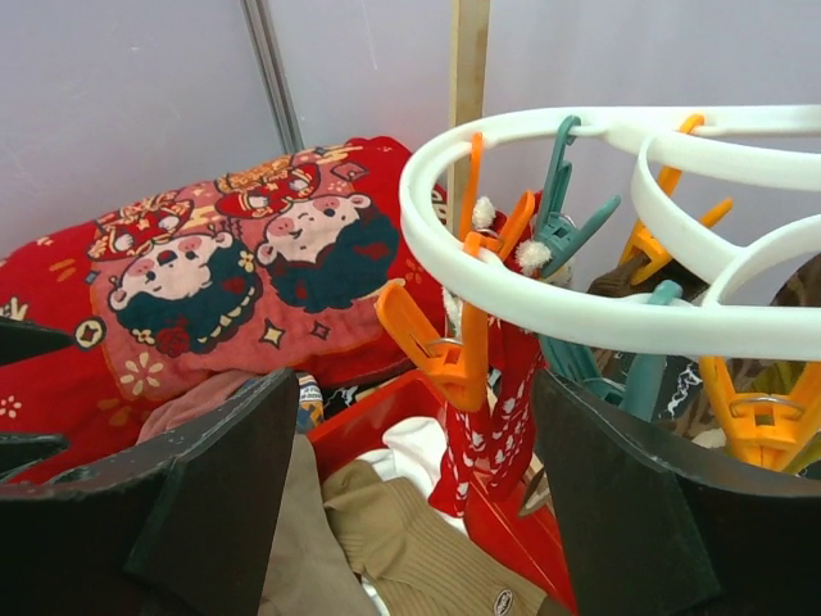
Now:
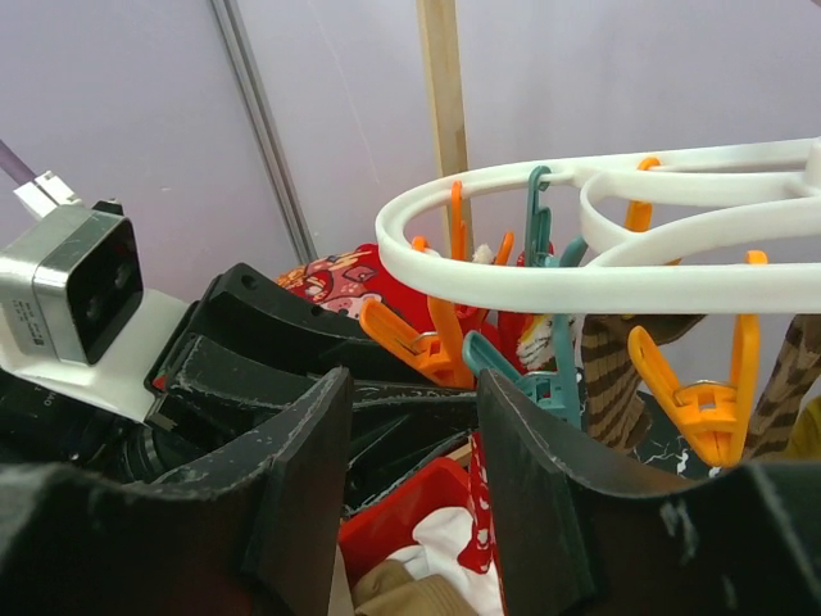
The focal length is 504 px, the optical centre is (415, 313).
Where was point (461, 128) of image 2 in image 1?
[484, 27]
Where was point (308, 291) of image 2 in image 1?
[293, 185]
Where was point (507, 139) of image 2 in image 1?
[525, 39]
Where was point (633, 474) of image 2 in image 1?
on the gripper
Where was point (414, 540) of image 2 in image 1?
[384, 444]
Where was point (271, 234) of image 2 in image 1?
[254, 114]
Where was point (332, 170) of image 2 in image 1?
[327, 49]
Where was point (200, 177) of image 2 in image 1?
[177, 40]
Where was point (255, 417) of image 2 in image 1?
moved
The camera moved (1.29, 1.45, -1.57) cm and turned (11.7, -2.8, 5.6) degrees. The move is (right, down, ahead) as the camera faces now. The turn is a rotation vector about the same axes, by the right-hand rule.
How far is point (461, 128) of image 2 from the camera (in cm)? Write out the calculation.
Same point in image 1: (484, 27)
Lens distortion: small
Without the rotation = (484, 27) rotated by (-11.7, 2.8, -5.6) degrees = (481, 143)
Shift in x = 481 - 461 = 20 px
Pixels from centre = 481 - 415 = 66 px
Depth = (focal length × move right - pixels from centre × move ahead) / shift = (504 × 1.29 - 66 × (-1.57)) / 20 = (650.16 - (-103.62)) / 20 = 753.78 / 20 = 37.7 cm
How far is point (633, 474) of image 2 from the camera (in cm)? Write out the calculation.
Same point in image 1: it moves with the camera, so can't triangulate
Depth ≈ 7.0 cm
